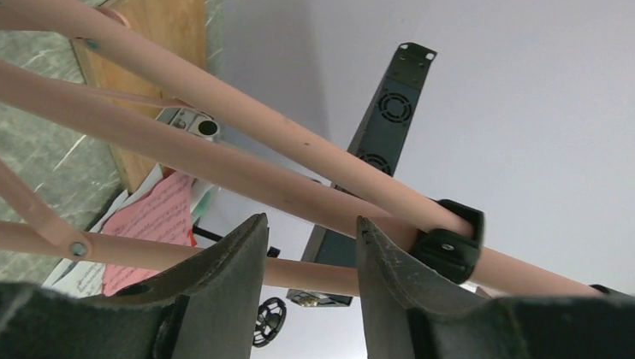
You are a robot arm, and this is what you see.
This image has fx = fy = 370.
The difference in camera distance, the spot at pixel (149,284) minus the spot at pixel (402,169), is -27.3 in.
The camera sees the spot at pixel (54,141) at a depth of 13.7 in.
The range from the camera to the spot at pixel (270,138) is 5.4 in.
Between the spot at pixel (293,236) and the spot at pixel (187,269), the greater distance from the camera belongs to the spot at pixel (293,236).
